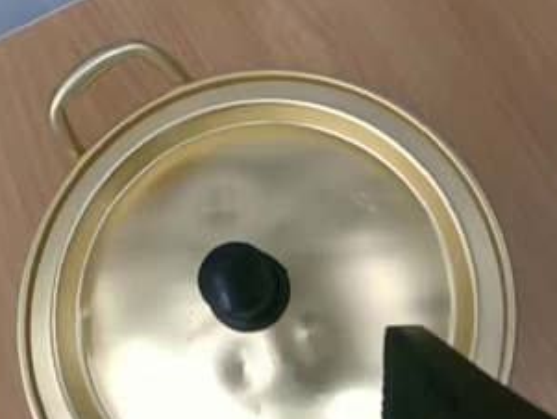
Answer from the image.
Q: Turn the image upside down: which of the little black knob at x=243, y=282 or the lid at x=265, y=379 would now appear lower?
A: the little black knob
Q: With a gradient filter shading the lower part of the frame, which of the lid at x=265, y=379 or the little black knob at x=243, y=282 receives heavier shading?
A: the lid
